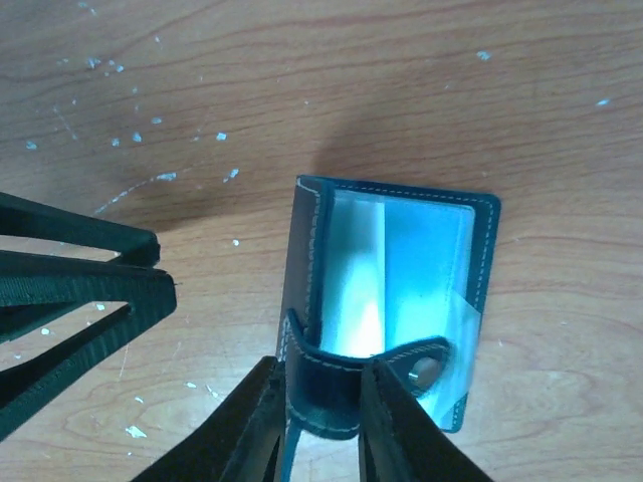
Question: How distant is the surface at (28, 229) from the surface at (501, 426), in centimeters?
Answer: ~21cm

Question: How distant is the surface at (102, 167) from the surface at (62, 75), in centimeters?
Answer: ~5cm

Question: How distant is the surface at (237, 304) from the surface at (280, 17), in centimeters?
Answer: ~13cm

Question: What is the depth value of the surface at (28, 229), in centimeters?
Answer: ~14cm

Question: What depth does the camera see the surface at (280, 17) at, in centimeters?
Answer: ~17cm

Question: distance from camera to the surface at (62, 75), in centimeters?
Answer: ~20cm

